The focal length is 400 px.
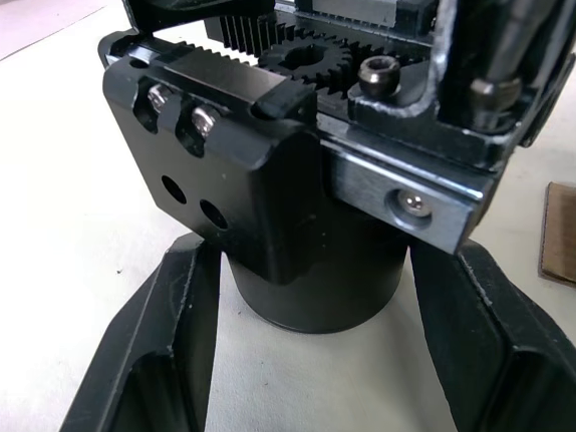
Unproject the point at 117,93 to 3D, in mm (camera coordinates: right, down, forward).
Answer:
(-30, -22, 68)

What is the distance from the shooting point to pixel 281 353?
10.2 centimetres

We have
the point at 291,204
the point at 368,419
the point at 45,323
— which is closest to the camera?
the point at 291,204

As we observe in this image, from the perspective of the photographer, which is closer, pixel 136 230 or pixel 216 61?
pixel 216 61

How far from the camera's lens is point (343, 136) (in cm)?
5.9

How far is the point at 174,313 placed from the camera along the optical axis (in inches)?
2.51

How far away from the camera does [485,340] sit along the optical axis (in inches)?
2.49

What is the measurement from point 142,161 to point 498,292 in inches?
2.67

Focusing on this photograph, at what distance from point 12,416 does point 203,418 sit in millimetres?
59

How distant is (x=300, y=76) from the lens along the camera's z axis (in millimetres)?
68

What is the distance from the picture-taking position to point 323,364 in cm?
9.9

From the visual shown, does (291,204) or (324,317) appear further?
(324,317)

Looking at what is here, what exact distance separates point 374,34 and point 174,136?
4.1cm

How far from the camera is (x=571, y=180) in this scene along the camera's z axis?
14.0cm

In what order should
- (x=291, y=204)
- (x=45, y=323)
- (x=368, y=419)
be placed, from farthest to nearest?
(x=45, y=323), (x=368, y=419), (x=291, y=204)

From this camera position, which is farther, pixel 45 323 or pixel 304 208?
pixel 45 323

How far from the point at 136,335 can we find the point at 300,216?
0.105ft

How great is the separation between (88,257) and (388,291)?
3.78 inches

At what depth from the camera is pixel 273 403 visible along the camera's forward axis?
93 mm

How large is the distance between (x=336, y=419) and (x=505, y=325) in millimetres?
48

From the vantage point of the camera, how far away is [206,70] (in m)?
0.064

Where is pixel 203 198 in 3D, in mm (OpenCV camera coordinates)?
(-15, -3, 67)

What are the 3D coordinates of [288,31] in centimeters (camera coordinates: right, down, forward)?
(0.0, -3.7, 7.8)
